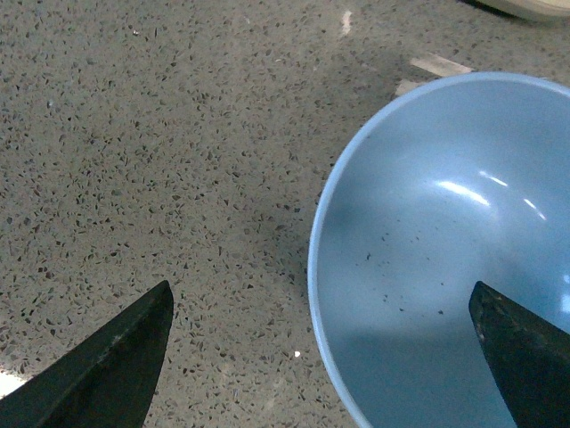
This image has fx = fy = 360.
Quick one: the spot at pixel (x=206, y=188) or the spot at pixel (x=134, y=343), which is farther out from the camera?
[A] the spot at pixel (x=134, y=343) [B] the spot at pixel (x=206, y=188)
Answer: B
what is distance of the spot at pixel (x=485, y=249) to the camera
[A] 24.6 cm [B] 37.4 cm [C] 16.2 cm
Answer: C
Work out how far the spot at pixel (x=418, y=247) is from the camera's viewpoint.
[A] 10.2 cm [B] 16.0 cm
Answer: B
